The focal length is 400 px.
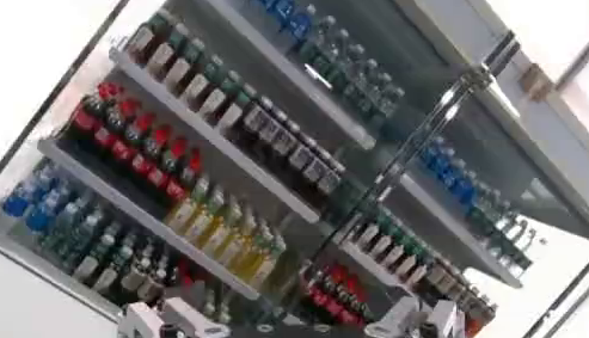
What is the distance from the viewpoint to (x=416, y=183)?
1.590 m

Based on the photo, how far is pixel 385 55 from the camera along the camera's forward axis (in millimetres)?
1595

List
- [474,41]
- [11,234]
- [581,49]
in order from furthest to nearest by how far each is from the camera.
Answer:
[581,49] → [474,41] → [11,234]

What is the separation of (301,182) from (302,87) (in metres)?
0.343

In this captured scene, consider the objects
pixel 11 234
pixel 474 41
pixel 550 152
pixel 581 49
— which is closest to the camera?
pixel 11 234

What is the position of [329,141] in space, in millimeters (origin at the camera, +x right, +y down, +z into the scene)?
(140, -112, 1672)

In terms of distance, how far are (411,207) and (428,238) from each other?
0.213m

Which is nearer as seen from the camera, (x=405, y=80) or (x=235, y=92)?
(x=235, y=92)

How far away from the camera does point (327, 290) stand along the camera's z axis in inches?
59.85

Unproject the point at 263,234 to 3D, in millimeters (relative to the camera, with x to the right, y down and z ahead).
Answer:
(-115, 240, 1420)

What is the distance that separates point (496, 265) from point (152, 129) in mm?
1522

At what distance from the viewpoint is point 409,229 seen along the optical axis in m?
1.605

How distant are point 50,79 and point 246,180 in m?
0.979

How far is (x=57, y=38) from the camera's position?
1.665 metres

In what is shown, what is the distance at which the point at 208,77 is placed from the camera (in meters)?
1.317

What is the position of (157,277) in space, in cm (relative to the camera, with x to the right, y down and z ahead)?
(-47.6, 37.6, 131.1)

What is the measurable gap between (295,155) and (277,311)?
546 mm

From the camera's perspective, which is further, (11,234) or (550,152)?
(550,152)

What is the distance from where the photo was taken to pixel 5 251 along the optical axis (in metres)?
1.116

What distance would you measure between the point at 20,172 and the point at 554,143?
76.25 inches

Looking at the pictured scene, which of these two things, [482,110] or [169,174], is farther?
[482,110]

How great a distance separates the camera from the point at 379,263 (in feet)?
5.254

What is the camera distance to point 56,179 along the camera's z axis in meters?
1.342
